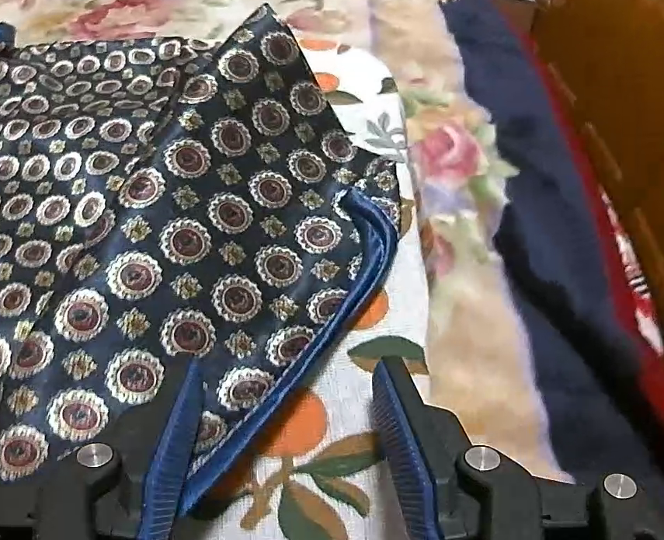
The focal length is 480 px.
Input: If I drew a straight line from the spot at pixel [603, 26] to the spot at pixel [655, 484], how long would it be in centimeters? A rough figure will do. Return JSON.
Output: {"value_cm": 137}
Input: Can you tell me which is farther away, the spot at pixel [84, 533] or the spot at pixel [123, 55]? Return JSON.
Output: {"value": "spot at pixel [123, 55]"}
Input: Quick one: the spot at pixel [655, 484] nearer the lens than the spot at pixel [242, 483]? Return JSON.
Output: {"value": false}
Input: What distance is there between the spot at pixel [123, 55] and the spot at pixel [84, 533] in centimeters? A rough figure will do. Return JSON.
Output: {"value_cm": 24}
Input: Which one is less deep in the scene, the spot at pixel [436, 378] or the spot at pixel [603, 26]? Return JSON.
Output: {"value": "spot at pixel [436, 378]"}
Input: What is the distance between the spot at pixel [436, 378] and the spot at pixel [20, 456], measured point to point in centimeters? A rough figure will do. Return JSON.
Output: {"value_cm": 37}
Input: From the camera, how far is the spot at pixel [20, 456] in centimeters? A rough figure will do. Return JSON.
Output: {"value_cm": 10}
